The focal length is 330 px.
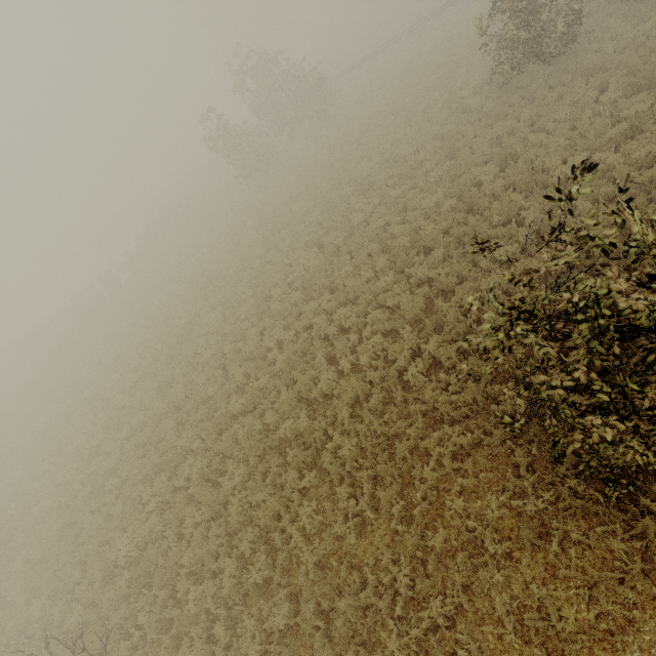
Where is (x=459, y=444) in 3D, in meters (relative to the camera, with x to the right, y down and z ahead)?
(2.74, 2.42, 6.82)

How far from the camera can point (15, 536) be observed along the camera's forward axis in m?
13.5

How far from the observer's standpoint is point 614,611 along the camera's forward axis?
4566 mm

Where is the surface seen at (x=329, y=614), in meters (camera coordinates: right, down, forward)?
(0.03, 5.25, 6.02)

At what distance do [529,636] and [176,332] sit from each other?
16528 millimetres

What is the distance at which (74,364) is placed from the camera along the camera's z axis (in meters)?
21.9

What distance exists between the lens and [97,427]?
1474 centimetres

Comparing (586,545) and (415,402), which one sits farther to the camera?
(415,402)

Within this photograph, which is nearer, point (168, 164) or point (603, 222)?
point (603, 222)

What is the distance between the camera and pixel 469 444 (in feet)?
22.0

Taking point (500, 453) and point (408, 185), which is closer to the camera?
point (500, 453)

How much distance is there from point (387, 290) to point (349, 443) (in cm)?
522

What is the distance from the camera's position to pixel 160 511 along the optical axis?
396 inches

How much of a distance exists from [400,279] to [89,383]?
19.3 metres

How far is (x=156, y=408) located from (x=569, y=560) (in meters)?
13.5

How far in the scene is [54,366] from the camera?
24438mm

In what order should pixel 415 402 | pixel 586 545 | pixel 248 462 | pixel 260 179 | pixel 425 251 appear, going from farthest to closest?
1. pixel 260 179
2. pixel 425 251
3. pixel 248 462
4. pixel 415 402
5. pixel 586 545

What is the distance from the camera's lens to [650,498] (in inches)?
194

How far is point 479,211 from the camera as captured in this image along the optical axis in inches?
397

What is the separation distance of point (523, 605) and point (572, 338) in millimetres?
4500

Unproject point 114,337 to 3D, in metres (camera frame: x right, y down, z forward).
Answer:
(-13.64, 0.62, 20.94)

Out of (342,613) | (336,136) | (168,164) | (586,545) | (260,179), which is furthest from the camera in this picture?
(168,164)

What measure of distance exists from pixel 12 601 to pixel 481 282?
18.3 meters
